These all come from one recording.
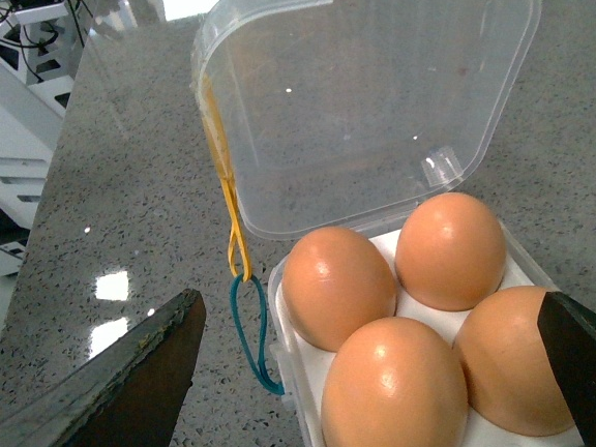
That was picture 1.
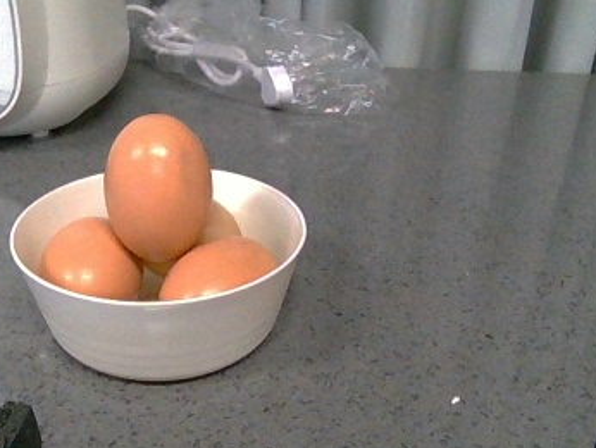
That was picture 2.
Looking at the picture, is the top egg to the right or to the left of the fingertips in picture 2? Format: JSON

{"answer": "left"}

